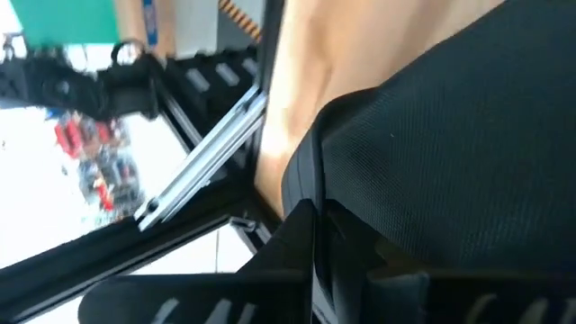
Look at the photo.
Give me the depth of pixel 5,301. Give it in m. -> about 0.200 m
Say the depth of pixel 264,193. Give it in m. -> about 0.297 m
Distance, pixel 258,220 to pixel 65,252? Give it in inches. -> about 6.2 in
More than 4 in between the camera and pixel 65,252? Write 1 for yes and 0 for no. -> 1
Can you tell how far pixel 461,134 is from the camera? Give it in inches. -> about 4.2 in
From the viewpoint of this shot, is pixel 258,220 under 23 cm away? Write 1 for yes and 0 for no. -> 0
